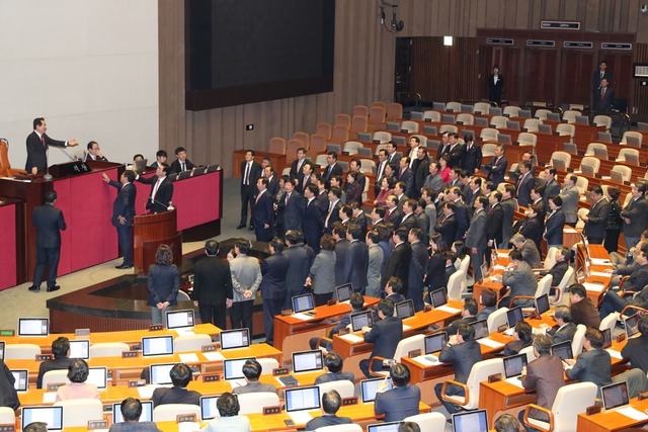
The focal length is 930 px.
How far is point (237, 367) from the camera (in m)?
8.484
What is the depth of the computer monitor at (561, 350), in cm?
900.0
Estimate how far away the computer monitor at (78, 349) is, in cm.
891.4
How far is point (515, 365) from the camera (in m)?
8.715
